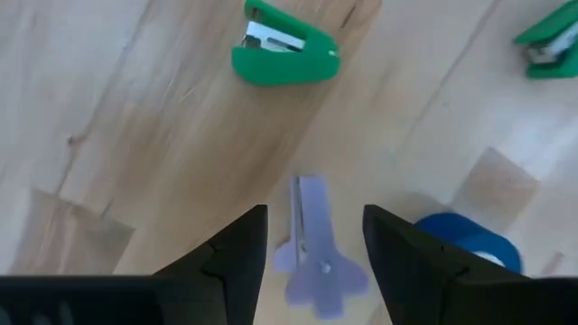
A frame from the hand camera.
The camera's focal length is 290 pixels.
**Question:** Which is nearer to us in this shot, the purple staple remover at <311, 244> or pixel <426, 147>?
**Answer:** the purple staple remover at <311, 244>

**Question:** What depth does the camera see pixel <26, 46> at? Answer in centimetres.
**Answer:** 10 centimetres or so.

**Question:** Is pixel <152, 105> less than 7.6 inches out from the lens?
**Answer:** Yes.

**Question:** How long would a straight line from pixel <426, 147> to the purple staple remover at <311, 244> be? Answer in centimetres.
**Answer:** Looks like 8 centimetres.

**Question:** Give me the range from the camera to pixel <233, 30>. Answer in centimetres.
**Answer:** Its depth is about 11 centimetres.

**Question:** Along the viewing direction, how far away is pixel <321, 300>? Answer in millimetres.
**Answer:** Pixel <321, 300> sits about 108 millimetres away.

